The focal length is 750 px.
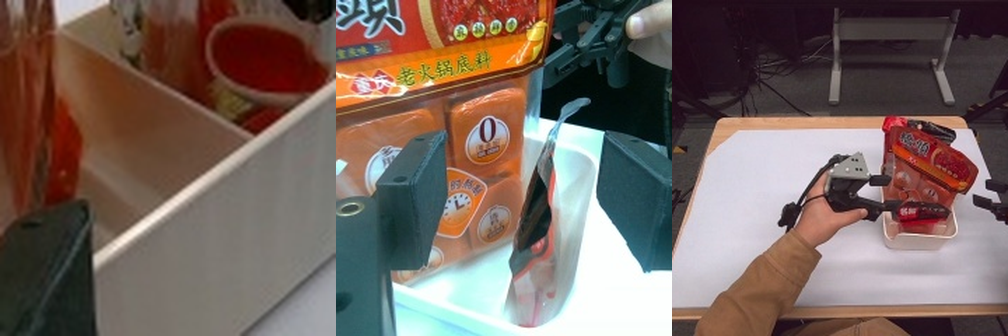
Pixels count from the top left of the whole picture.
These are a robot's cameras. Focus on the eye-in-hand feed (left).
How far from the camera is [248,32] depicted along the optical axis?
21.8 centimetres

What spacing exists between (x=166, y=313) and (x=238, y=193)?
0.04 m

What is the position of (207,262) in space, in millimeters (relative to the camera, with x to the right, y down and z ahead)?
(10, 24, 190)

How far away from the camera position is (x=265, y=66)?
21.6 centimetres

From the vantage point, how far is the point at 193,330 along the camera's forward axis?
0.21m

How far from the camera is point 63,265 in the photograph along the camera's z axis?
86mm

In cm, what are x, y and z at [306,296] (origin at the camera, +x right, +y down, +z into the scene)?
(4.8, 4.5, 25.4)

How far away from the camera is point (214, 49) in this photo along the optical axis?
23.1 cm

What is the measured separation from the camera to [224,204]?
0.595 ft

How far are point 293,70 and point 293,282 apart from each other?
7.5 centimetres

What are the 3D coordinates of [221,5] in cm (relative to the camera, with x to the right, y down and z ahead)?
(1.6, -4.9, 22.5)

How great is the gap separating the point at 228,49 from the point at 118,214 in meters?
0.09

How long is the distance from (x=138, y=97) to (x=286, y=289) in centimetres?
8.3

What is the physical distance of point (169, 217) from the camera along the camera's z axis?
0.17 metres

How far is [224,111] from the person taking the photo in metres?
0.23

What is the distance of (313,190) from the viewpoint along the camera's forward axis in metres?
0.22
